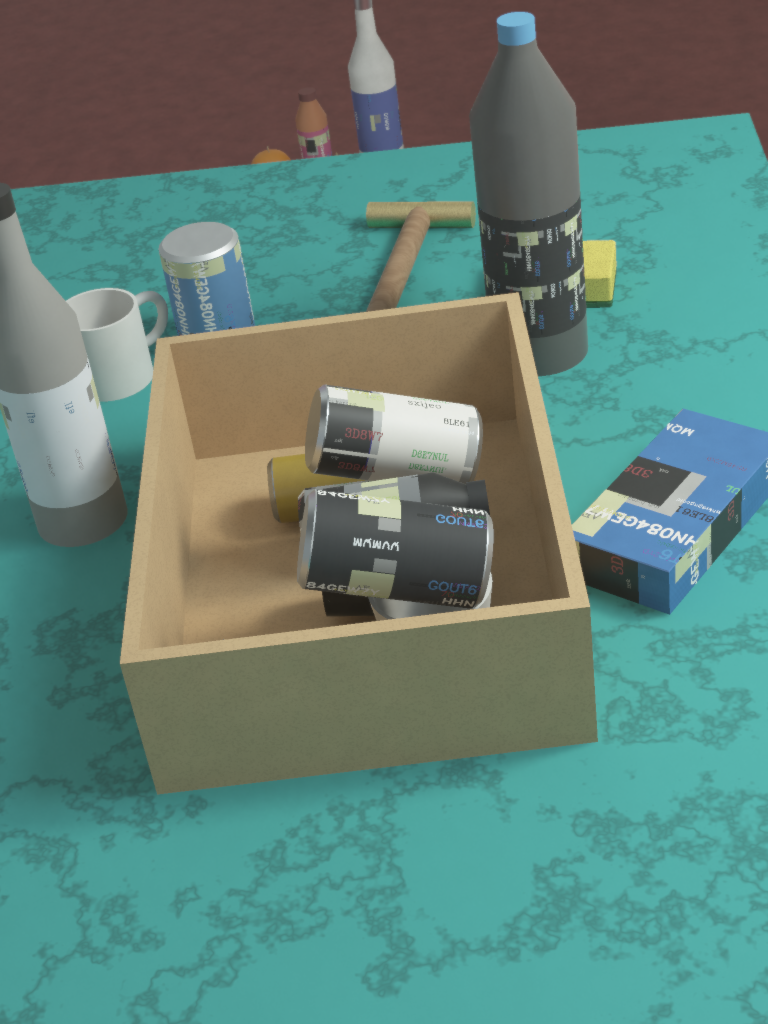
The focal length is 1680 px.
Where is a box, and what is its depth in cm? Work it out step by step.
Pixel: (673, 510)
Edges: (627, 467), (724, 548)
Apparent size = sqrt((724 - 627)^2 + (548 - 467)^2) = 126 px
True size: about 9.9 cm
Distance = focal length * true size / apparent size = 1680 * 9.9 / 126 = 132.0 cm
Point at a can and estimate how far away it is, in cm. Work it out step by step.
Pixel: (206, 278)
Edges: (166, 285), (244, 270)
Apparent size = sqrt((244 - 166)^2 + (285 - 270)^2) = 79 px
True size: about 7.2 cm
Distance = focal length * true size / apparent size = 1680 * 7.2 / 79 = 153.1 cm
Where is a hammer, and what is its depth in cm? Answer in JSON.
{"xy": [410, 239], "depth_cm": 167.7}
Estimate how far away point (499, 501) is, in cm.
135.3
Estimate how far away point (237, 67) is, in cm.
462.1
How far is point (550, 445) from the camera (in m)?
1.204
